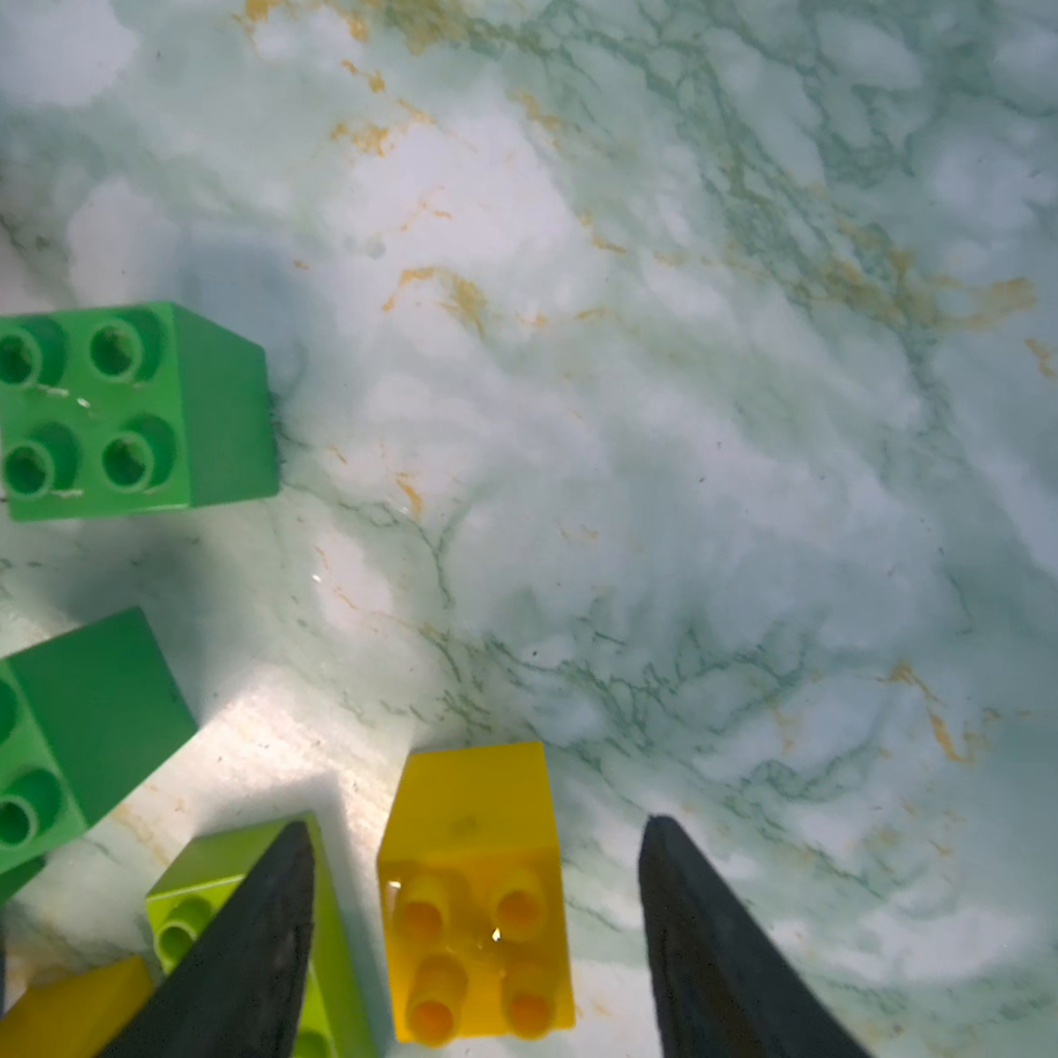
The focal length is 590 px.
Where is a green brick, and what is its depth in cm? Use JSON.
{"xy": [131, 394], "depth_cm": 9.5}
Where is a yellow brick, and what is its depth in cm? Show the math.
Pixel: (466, 861)
Endpoints: (382, 904), (562, 887)
Size in the image = √((562 - 382)² + (904 - 887)²) = 181 px
Actual size ≈ 3.1 cm
Depth = focal length · actual size / size in the image = 590 · 3.1 / 181 = 10.1 cm
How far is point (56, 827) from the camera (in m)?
0.101
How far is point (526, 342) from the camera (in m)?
0.130
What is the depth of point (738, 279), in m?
0.128
